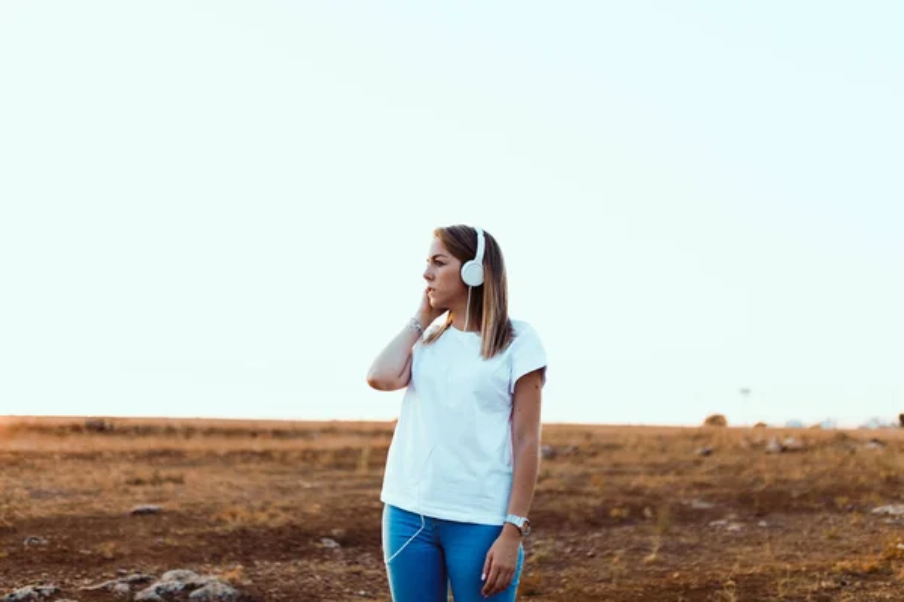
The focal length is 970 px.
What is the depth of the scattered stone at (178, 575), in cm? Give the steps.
Edge pixels: (161, 575), (198, 575)
True size ≈ 33.5 cm
Size in the image = 198 − 161 = 37 px
Depth = focal length × true size / size in the image = 970 × 33.5 / 37 = 878.2 cm
